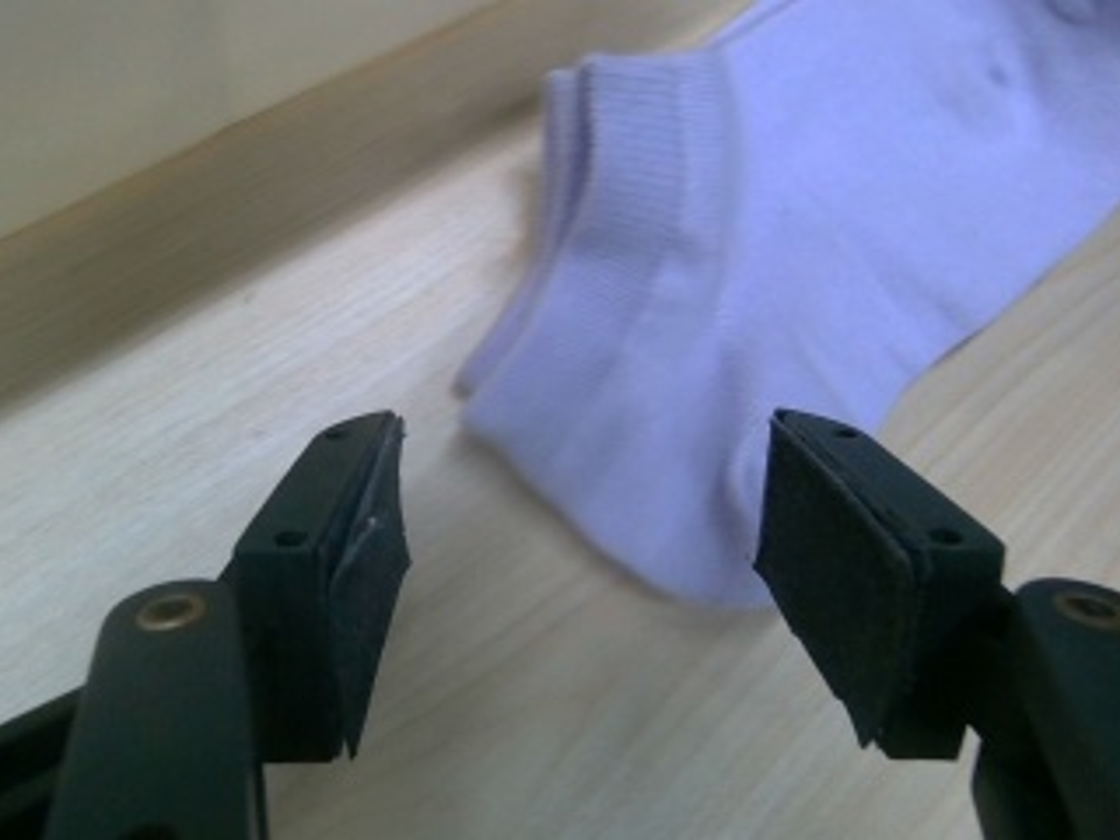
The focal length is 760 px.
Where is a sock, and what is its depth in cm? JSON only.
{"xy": [859, 166], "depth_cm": 17.6}
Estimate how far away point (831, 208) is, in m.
0.171
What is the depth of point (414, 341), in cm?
14.0
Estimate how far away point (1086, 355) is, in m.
0.180
